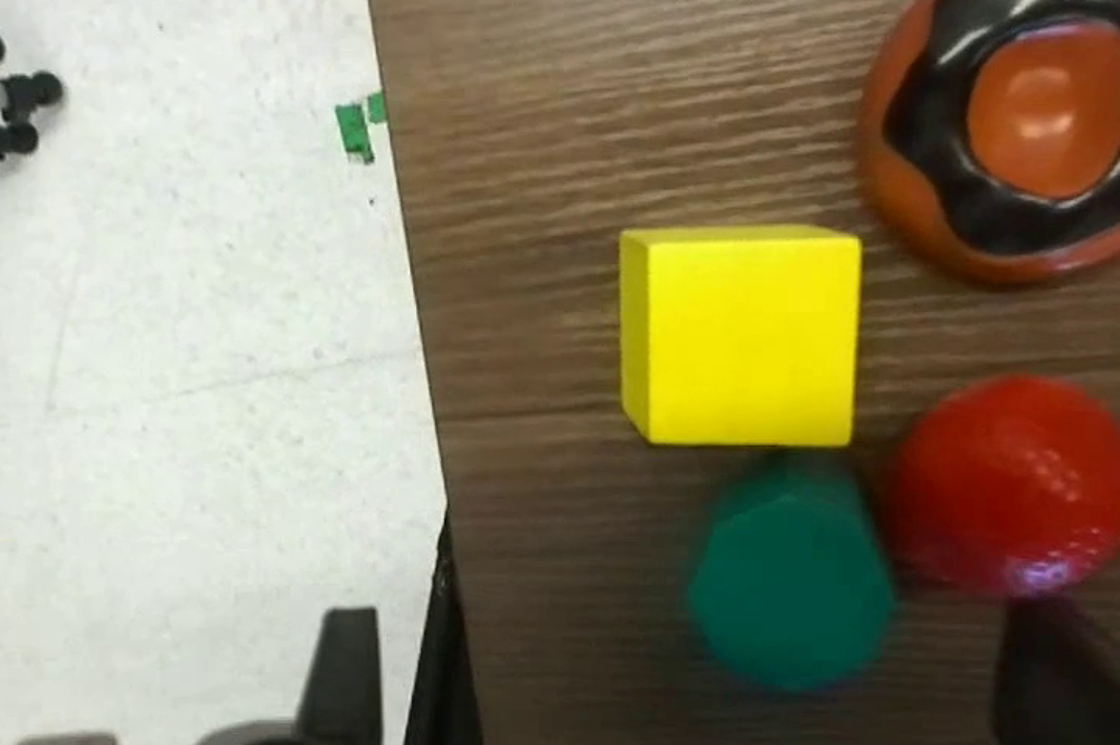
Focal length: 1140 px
Operator: Which side of the frame should the arm head for if it wants to touch the red ball: left or right?
Robot: right
Operator: To make the green block at (789, 579)'s bounding box enclose the red ball as well, do you extend it on the right or left side?
Robot: right
Operator: If you cropped rows off the bottom of the photo one at a time, which of the red ball or the yellow cube at (741, 295) would disappear first?
Robot: the red ball
Operator: Which way should the yellow cube at (741, 295) slide to reach the nearer side edge of the photo, left or right?
Robot: right
